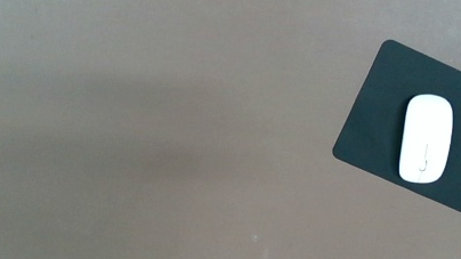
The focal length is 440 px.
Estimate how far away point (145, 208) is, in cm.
58.6
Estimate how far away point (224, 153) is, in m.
0.57
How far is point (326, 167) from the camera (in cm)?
56.9
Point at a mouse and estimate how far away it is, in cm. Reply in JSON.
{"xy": [428, 121], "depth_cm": 53.4}
